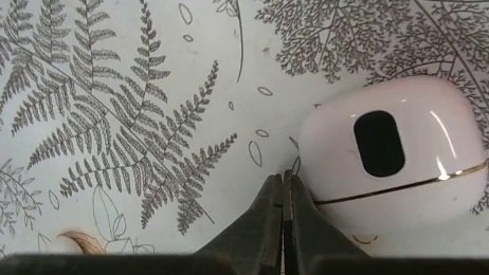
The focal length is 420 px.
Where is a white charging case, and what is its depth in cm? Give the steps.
Pixel: (395, 158)
Edge pixels: (305, 180), (480, 134)
Apparent span = √((480 − 305)² + (180 − 134)²) = 181 px
Real span ≈ 5.4 cm
Depth = focal length × real span ÷ apparent span = 420 × 5.4 ÷ 181 = 12.5 cm
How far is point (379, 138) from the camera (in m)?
0.119
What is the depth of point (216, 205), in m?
0.164
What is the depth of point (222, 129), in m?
0.159
